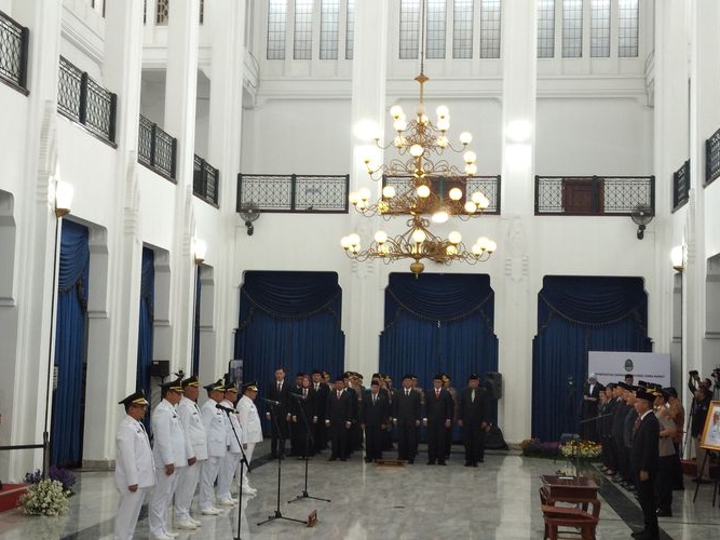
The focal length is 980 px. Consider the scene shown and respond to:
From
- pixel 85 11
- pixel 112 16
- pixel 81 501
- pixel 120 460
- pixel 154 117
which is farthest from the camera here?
pixel 154 117

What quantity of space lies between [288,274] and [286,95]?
5431 millimetres

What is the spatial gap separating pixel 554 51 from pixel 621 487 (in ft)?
43.0

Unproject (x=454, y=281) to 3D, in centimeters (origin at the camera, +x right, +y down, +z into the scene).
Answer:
(207, 25, 2135)

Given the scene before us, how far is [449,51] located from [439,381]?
10.1 m

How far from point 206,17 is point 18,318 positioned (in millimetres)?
12310

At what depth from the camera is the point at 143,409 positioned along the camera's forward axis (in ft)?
30.1

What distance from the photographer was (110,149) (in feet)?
48.7

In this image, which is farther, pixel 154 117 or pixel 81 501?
pixel 154 117

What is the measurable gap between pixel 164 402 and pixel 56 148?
4166mm

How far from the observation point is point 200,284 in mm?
20332

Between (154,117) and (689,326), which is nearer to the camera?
(689,326)

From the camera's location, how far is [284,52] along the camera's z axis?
2505 centimetres

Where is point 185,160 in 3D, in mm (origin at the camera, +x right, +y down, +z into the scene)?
(-3195, -2002, 18003)

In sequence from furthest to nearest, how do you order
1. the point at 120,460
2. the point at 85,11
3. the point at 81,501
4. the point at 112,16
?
the point at 85,11 > the point at 112,16 > the point at 81,501 > the point at 120,460

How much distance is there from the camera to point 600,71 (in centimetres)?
2415

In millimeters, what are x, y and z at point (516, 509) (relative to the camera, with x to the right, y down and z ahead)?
(2003, 3059, 12542)

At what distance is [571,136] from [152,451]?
1677cm

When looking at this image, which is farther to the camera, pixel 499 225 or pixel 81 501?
pixel 499 225

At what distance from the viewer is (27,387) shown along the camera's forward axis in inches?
472

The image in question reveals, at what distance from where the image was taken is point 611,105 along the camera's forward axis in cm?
2413

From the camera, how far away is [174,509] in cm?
1077

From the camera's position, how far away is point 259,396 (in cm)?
2191
